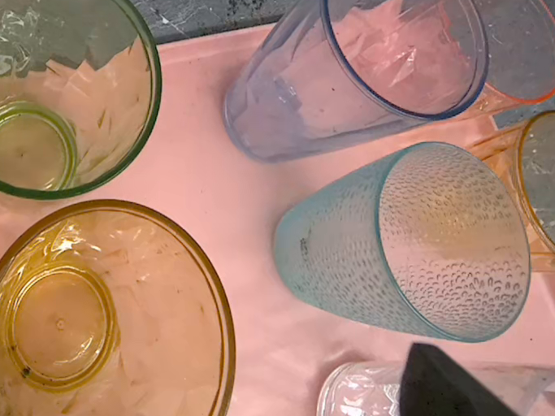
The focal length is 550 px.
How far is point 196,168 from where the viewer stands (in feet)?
1.132

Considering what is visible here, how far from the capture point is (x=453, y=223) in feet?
0.905

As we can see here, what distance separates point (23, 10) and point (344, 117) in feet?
0.484

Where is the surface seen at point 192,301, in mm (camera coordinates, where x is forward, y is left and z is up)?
(211, 33, -31)

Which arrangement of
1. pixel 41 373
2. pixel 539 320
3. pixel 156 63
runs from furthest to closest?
pixel 539 320, pixel 41 373, pixel 156 63

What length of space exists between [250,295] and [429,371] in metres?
0.253

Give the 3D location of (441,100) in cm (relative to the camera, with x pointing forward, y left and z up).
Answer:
(26.8, -7.1, 4.8)

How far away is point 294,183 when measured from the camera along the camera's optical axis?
37.8 centimetres

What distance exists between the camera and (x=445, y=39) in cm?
27.9

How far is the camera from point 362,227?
266 mm

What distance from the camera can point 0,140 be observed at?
0.934 ft

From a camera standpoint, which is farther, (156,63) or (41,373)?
(41,373)

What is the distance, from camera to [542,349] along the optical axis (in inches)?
17.63

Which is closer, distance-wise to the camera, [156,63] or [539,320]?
[156,63]

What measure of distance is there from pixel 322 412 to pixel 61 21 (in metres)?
0.255

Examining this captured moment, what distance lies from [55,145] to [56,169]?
13 millimetres

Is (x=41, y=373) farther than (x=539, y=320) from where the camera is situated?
No

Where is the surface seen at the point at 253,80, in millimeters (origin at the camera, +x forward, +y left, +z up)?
(302, 14, 66)

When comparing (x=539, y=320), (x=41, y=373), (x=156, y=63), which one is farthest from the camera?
(x=539, y=320)

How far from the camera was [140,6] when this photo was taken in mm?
344

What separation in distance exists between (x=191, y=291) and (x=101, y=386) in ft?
0.375

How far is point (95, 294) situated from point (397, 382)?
6.26 inches

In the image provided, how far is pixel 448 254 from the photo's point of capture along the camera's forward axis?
0.893 feet
